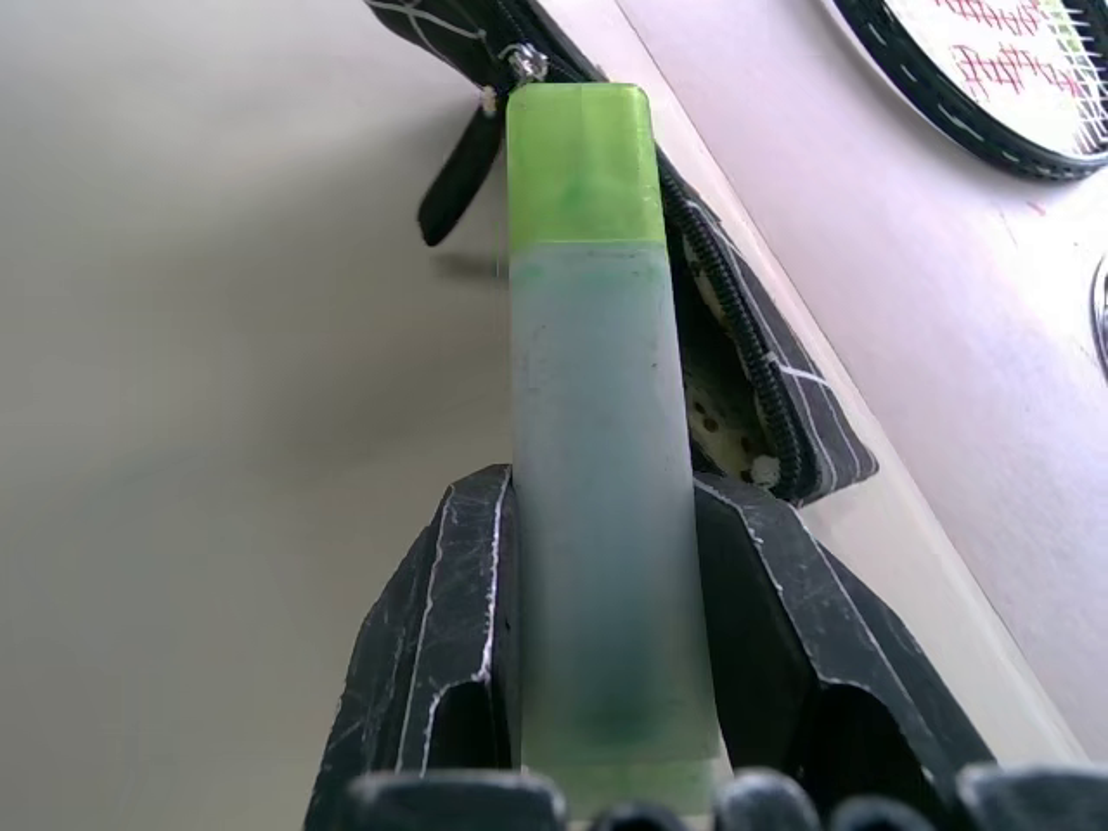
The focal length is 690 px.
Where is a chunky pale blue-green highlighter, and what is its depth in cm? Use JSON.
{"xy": [617, 679], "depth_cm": 7.8}
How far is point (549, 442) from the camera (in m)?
0.087
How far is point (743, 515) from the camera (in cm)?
7.5
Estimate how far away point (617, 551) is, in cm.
8.1
